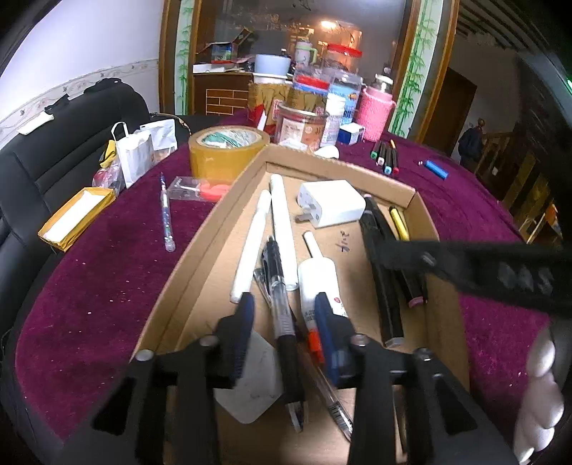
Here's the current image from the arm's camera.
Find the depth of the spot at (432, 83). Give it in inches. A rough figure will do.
33 inches

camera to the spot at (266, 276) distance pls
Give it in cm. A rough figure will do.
16 centimeters

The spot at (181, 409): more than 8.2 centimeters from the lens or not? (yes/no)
no

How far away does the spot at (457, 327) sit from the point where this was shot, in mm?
123 millimeters

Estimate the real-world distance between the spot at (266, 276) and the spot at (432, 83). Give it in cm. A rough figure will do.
150 centimeters

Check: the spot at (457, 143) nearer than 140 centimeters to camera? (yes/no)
no

